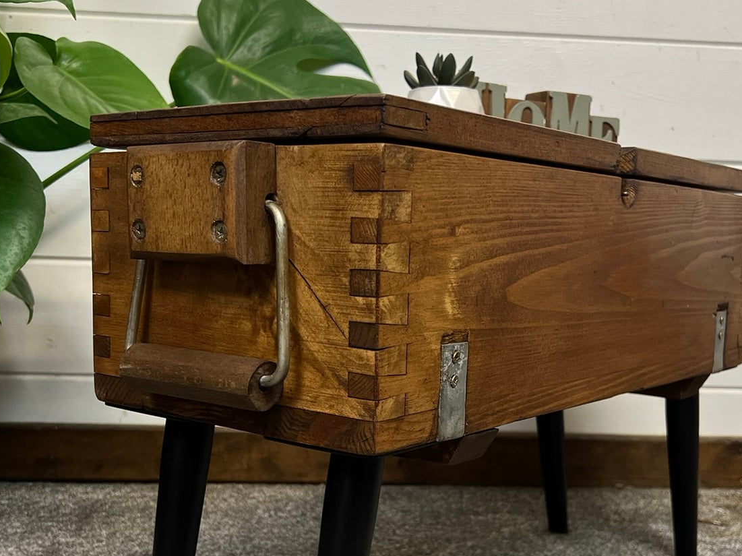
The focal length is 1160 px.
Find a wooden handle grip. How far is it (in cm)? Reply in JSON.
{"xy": [200, 376], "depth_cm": 99.9}
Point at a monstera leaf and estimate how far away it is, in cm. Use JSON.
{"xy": [265, 49], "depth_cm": 178.4}
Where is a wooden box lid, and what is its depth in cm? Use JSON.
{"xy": [412, 132], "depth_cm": 93.9}
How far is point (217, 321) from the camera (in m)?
1.030
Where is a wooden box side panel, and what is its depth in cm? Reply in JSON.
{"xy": [553, 280], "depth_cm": 114.6}
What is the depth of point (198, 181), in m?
0.969
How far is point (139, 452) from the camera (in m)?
2.044
